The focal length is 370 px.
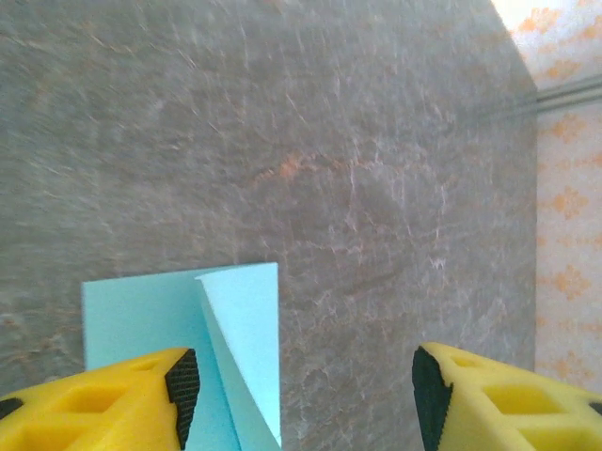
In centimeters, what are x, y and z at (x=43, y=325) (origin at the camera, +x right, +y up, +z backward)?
(-9.1, -3.6, -13.2)

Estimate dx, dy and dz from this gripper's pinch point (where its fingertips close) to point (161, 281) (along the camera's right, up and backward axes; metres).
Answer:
(-0.060, 0.011, -0.067)

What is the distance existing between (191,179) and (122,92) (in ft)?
0.15

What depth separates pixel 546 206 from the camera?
0.67 metres

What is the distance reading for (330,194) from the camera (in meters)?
0.24

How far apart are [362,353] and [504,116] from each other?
43.1 centimetres

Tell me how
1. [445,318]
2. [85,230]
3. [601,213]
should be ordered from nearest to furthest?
[85,230]
[445,318]
[601,213]

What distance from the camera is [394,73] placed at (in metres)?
0.31

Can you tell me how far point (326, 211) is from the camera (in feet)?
0.80

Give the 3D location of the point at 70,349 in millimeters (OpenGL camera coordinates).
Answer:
(-85, -46, -137)

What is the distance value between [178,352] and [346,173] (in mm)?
195

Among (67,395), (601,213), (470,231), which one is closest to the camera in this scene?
(67,395)

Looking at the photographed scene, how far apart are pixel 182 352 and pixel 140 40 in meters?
0.14

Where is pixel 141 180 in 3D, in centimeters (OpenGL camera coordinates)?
(-6.7, 2.0, -15.9)

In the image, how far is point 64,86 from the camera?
0.14 meters

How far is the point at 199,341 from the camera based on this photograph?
0.571 feet

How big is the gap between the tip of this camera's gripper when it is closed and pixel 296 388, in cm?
13.8

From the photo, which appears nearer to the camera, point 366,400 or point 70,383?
point 70,383

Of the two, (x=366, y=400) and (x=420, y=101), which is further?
(x=420, y=101)

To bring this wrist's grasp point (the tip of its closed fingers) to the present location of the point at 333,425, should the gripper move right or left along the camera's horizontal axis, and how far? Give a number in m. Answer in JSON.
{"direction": "right", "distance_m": 0.023}

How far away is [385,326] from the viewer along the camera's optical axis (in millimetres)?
284

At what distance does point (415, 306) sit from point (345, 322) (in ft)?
0.32

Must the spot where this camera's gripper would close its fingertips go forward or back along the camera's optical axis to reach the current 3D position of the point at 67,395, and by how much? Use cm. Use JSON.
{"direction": "back", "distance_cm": 2.3}

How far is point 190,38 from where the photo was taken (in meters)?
0.18

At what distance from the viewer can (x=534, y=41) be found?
0.57m

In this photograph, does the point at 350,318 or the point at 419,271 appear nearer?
the point at 350,318

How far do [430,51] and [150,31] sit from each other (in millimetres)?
290
